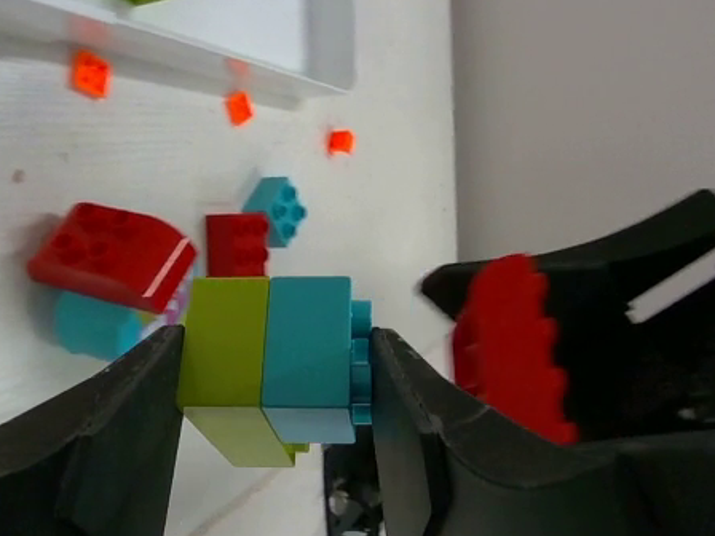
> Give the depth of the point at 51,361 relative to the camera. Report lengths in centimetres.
25.3 centimetres
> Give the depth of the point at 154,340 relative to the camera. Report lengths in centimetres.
12.8 centimetres
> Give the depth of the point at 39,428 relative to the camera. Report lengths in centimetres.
8.2 centimetres
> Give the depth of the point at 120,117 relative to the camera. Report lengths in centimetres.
28.3 centimetres
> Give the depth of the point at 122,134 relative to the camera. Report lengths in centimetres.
28.4 centimetres
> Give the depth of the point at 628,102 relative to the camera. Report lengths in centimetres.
68.2 centimetres
